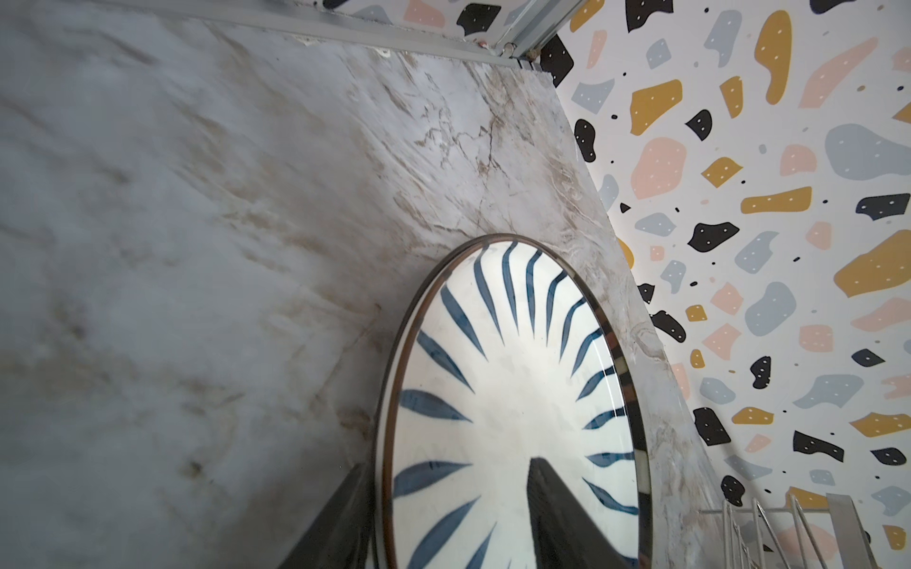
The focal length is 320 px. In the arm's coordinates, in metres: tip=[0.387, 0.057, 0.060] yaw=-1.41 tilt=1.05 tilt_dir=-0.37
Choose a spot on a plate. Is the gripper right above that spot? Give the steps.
Plate: pixel (510, 382)
Spot straight below the gripper: (404, 470)
Gap right in the image ≈ 0.069 m
Gap up in the image ≈ 0.034 m
Image right, in the arm's axes = (cos(yaw), sin(yaw)) = (cos(-1.41), sin(-1.41)) = (0.160, -0.987)
Image up, in the arm's axes = (-sin(yaw), cos(yaw)) = (0.987, 0.160)
Move = gap right * image right + gap up * image up = 0.069 * (0.160, -0.987) + 0.034 * (0.987, 0.160) = (0.045, -0.063) m
Target = tip + move = (0.387, 0.057) + (0.045, -0.063) = (0.432, -0.006) m
Length of the move = sqrt(0.045^2 + (-0.063)^2) = 0.077 m
Lined up (within 0.02 m)? 0.077 >= 0.02, so no
